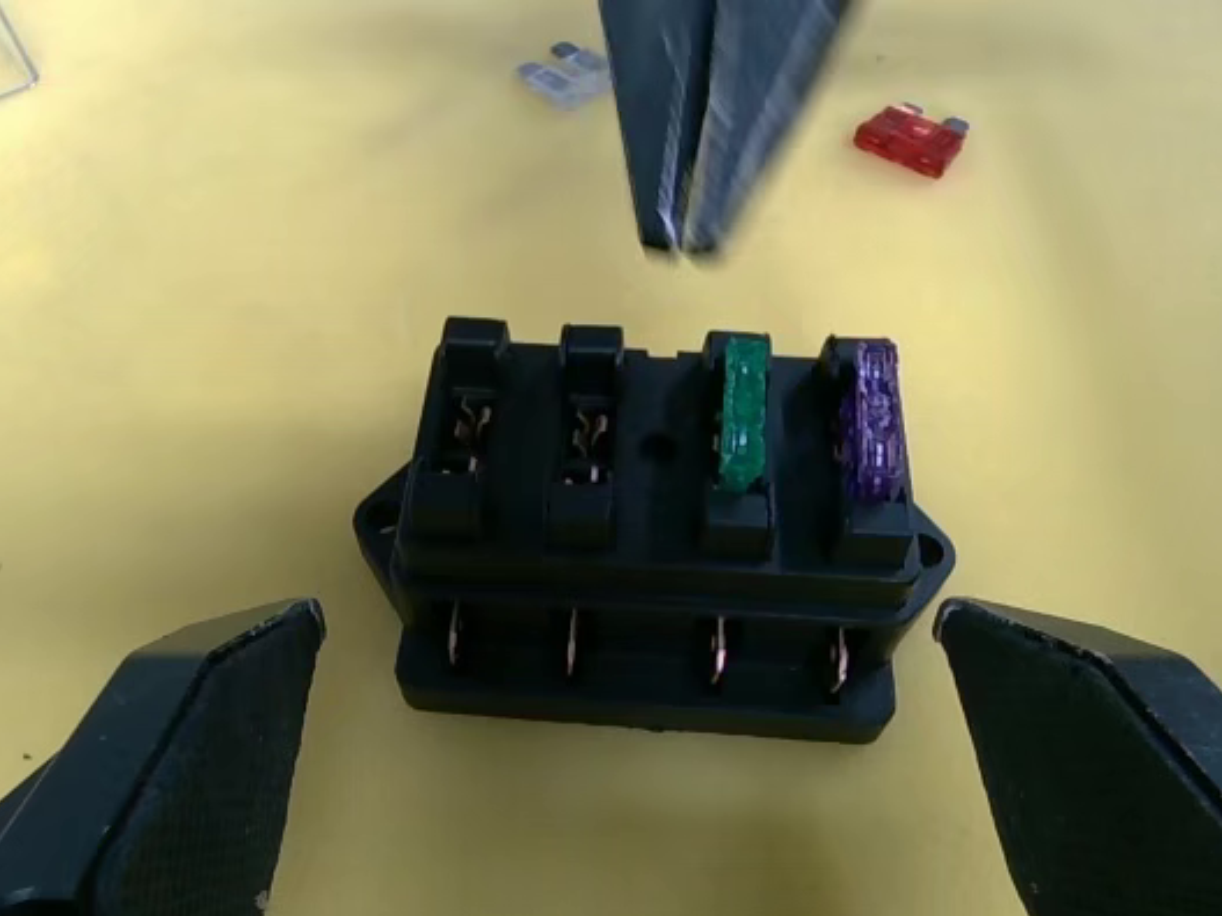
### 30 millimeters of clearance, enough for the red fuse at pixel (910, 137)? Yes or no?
yes

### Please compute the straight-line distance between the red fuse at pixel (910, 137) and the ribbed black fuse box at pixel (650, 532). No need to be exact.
about 11 centimeters

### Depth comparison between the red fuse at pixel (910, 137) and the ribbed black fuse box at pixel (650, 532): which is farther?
the red fuse

